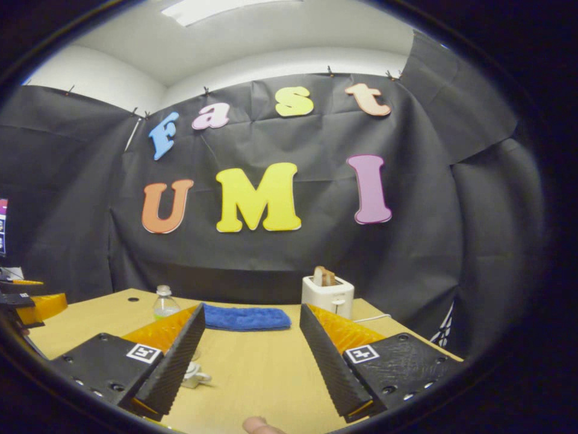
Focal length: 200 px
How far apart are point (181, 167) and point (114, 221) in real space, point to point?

approx. 59.7 cm

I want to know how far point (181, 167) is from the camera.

approx. 91.7 cm

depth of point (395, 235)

approx. 67.7 cm

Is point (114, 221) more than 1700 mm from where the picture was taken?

no

